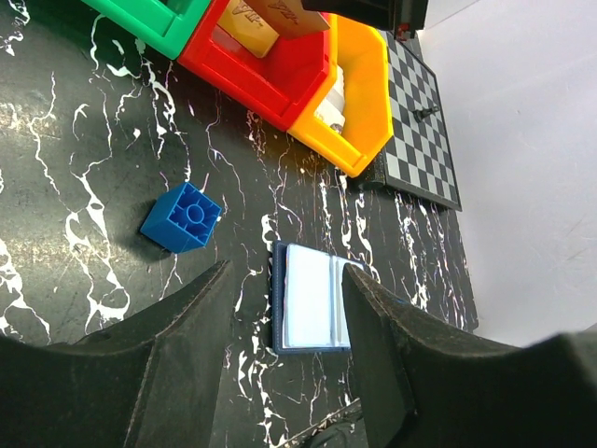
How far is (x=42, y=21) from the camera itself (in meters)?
0.24

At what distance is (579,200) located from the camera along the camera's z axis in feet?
2.15

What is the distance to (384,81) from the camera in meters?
0.44

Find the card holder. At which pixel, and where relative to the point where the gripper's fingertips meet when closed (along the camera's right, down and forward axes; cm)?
(312, 299), offset (2.3, 5.3, 21.3)

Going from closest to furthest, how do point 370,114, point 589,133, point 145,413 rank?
point 145,413
point 370,114
point 589,133

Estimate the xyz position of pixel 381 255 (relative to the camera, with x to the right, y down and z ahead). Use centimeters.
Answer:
(12.3, 3.9, 50.1)

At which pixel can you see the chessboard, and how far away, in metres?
(420, 131), 0.659 metres

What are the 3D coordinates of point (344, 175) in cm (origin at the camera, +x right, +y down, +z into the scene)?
(6.9, -6.6, 47.4)

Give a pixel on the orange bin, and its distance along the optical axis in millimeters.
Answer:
[359,104], 455 millimeters

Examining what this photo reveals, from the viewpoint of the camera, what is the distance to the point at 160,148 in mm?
282

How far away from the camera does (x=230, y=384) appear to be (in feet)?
0.94

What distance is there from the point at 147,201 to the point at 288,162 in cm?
17.2

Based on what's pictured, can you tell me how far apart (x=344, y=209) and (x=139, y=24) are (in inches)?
11.54

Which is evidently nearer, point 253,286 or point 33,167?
point 33,167

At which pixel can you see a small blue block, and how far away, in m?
[184, 217], 0.239 m

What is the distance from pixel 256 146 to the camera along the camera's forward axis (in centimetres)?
36.3

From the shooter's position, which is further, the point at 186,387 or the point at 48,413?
the point at 186,387

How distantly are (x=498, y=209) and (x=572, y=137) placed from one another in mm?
178

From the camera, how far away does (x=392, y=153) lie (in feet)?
1.80

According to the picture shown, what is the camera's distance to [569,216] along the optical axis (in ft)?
2.18

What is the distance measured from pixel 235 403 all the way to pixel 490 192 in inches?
27.08
